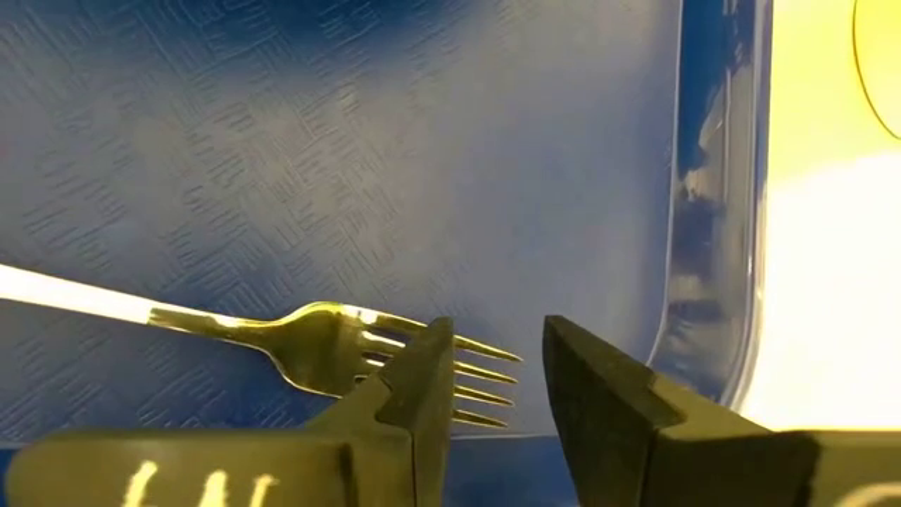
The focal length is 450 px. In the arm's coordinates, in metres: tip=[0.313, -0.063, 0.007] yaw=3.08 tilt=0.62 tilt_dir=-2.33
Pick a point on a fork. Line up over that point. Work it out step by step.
Fork: pixel (330, 342)
Spot straight below the gripper: (470, 329)
Error right in the picture ≈ -0.037 m
Error up in the picture ≈ -0.002 m
Picture right, in the arm's axes = (cos(yaw), sin(yaw)) = (cos(3.08), sin(3.08)) = (-0.998, 0.062)
Picture up, in the arm's axes = (-sin(yaw), cos(yaw)) = (-0.062, -0.998)
Move = error right × picture right + error up × picture up = -0.037 × (-0.998, 0.062) + (-0.002) × (-0.062, -0.998) = (0.037, 0.000) m
Target = tip + move = (0.313, -0.063) + (0.037, 0.000) = (0.350, -0.063) m
Distance to move = √(0.037² + 0.000²) = 0.037 m
Already lined up (within 0.02 m)? 0.037 ≥ 0.02, so no
